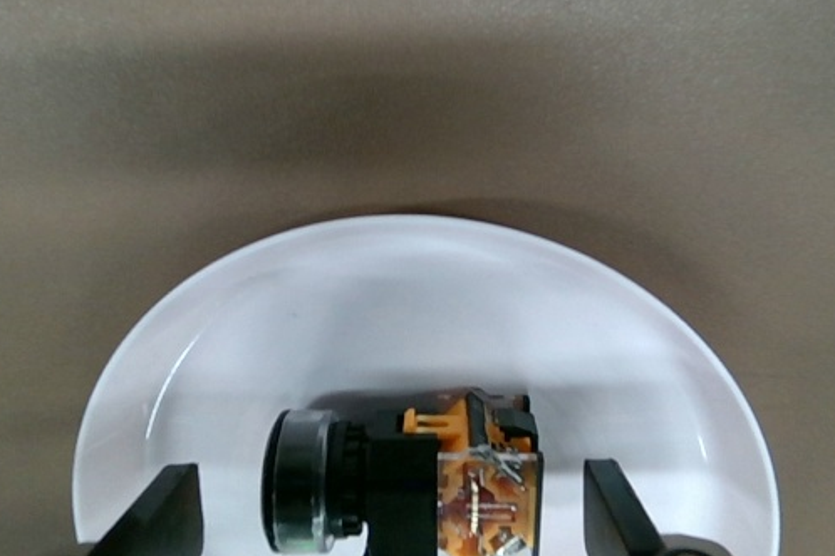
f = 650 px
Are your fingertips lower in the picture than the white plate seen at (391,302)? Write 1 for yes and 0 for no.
1
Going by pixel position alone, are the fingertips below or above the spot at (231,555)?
above
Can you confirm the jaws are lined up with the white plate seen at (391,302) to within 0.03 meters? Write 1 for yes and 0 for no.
0
